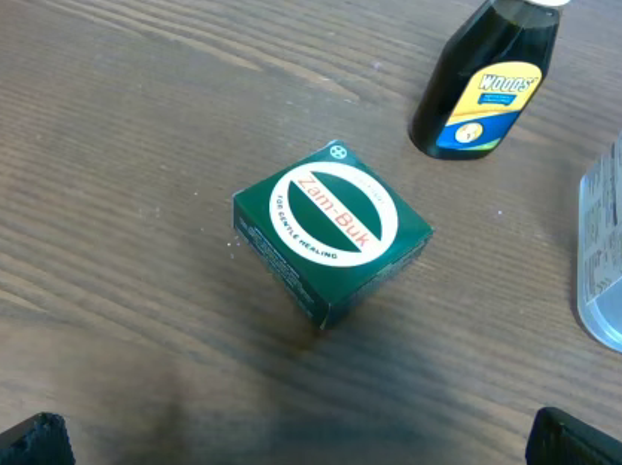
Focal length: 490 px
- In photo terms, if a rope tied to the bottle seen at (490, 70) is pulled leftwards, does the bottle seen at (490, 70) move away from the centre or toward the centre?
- Toward the centre
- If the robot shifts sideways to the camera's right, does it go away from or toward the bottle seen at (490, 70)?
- Toward
